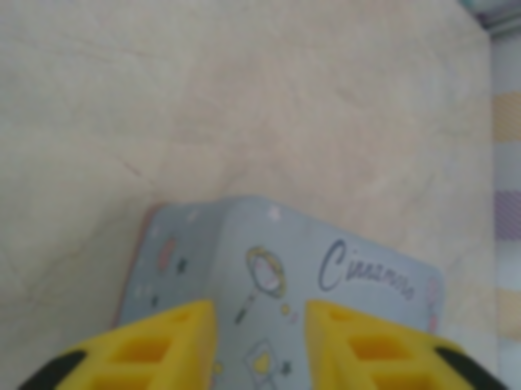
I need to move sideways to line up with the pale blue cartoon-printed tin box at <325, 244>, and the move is 0.03 metres right.
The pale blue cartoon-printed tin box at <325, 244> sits 0.13 metres from the camera.
